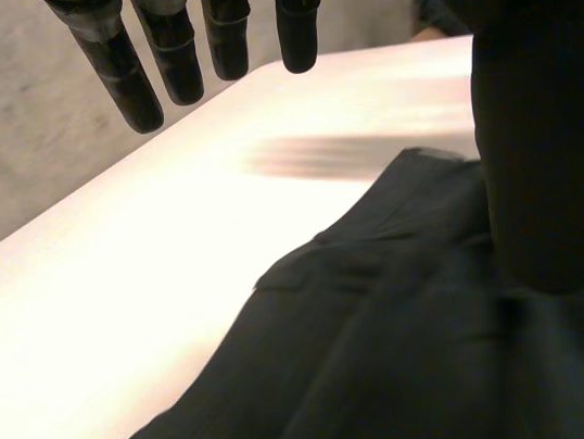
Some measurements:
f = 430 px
Need depth of the spot at 152,141 from the camera. -> 31.8 inches.
Tell me: the spot at 58,60 or the spot at 281,61, which is nearer the camera? -> The spot at 58,60.
Please tell me the depth of the spot at 67,195 as seen from the camera. -> 28.2 inches.
Which has more distance from the camera: the spot at 98,166 or the spot at 2,129? -> The spot at 98,166.
